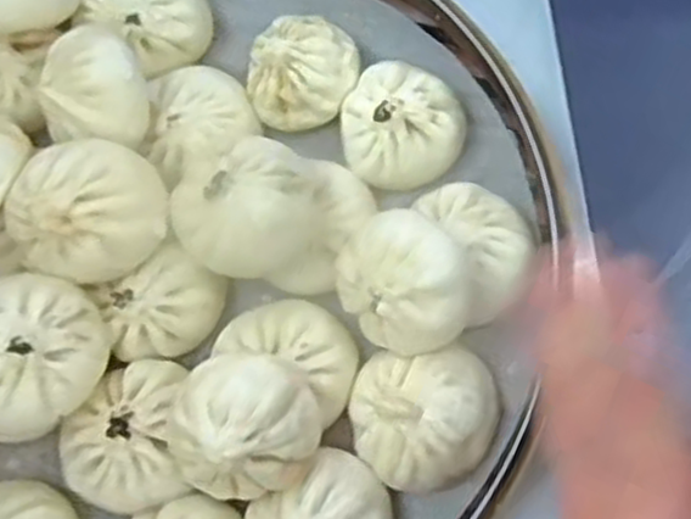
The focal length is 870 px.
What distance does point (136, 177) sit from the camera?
0.57 m

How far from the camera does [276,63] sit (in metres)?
0.60

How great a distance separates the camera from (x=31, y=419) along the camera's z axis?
0.56 metres

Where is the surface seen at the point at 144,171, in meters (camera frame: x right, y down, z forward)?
(-0.117, -0.056, 0.582)

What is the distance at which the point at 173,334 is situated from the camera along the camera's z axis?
59.2 cm

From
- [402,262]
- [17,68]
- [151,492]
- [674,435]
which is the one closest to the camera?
[674,435]

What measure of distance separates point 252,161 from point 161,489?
7.77 inches

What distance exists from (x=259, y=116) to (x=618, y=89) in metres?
1.04

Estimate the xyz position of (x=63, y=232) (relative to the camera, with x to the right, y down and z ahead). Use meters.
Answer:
(-0.155, -0.018, 0.561)

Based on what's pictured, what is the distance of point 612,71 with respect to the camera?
4.850ft

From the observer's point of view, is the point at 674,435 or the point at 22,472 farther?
the point at 22,472

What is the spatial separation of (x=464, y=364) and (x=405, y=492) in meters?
0.09

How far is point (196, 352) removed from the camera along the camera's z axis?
1.979 ft

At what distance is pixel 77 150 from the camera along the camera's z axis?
570 millimetres

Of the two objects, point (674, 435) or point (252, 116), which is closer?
point (674, 435)

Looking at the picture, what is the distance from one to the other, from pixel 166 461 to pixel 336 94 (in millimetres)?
246

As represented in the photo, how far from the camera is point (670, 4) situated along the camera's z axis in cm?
144.1

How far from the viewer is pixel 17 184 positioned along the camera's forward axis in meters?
0.58

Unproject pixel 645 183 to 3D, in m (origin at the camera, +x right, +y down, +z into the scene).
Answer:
(0.540, -0.134, 1.515)

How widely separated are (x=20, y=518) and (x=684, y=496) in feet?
1.32

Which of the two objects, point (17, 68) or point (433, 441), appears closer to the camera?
point (433, 441)

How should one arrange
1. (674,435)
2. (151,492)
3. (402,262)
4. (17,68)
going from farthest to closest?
(17,68) > (151,492) > (402,262) > (674,435)

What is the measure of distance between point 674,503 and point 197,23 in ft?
1.50
